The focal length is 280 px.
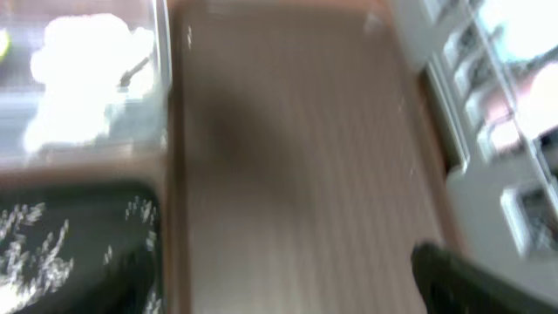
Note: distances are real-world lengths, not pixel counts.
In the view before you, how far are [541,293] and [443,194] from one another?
0.123 m

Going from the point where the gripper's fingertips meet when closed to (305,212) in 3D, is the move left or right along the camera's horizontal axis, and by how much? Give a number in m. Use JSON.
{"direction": "right", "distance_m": 0.025}

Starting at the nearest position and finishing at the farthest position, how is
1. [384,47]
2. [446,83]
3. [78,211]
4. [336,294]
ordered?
[78,211], [336,294], [446,83], [384,47]

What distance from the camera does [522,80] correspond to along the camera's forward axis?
12.04 inches

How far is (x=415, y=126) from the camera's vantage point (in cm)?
36.0

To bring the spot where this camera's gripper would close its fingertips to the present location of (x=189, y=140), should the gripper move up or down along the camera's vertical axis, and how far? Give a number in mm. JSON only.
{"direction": "up", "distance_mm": 50}

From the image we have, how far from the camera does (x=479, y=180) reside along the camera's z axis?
31.0 centimetres

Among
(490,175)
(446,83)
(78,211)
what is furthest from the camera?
(446,83)

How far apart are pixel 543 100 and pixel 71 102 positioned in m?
0.442

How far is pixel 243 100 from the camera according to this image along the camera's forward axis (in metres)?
0.307

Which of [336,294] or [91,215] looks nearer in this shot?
[91,215]

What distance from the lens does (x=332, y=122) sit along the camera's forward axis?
32.9 cm

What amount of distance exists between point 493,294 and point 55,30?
33.1 cm

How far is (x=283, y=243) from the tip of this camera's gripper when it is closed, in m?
0.179

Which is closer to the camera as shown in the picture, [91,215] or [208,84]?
[91,215]

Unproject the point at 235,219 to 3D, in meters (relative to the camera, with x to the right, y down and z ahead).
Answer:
(-0.042, 0.057, 0.263)

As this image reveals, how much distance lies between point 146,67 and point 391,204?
11.57 inches

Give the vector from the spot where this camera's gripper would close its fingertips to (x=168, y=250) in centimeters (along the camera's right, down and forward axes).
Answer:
(-9.2, 4.3, 13.7)

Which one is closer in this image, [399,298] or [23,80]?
[23,80]

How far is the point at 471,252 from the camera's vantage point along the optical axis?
31.9cm

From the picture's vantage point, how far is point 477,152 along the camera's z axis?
311 mm

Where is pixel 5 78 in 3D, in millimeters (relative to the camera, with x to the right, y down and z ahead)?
(-233, -67, 238)

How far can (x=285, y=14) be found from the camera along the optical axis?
36.6cm

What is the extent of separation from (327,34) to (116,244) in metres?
0.338

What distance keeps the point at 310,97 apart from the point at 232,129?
103 millimetres

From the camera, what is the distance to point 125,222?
0.769ft

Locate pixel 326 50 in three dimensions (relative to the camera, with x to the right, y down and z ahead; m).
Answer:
(0.058, -0.139, 0.365)
